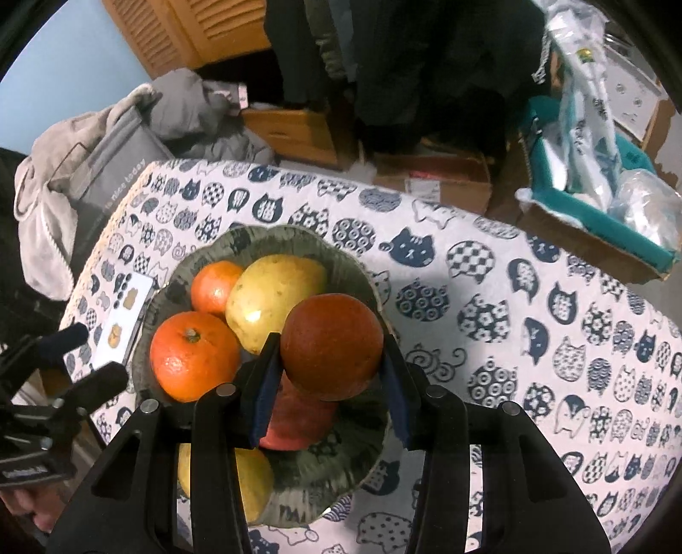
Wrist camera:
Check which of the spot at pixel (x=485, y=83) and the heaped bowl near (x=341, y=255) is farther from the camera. the spot at pixel (x=485, y=83)
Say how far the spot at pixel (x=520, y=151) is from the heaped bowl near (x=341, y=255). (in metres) 0.386 meters
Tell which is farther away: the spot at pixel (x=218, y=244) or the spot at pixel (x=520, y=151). the spot at pixel (x=520, y=151)
